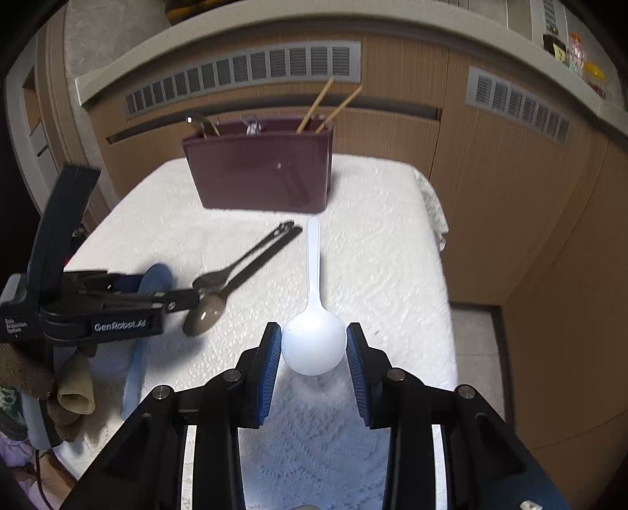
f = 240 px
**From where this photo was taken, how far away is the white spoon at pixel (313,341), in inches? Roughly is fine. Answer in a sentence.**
From the viewpoint of this photo, the white spoon at pixel (313,341) is 5 inches away.

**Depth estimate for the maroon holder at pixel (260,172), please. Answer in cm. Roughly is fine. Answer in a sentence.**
The maroon holder at pixel (260,172) appears at a camera distance of 26 centimetres.

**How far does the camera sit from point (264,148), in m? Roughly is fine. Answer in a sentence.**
Measured from the camera, point (264,148) is 0.24 metres away.

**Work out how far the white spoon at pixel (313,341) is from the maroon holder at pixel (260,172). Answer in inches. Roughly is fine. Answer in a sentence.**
The distance separating the white spoon at pixel (313,341) and the maroon holder at pixel (260,172) is roughly 8 inches.

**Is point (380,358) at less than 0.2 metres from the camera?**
Yes.

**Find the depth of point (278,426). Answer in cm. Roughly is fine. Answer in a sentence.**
The estimated depth of point (278,426) from the camera is 14 centimetres.

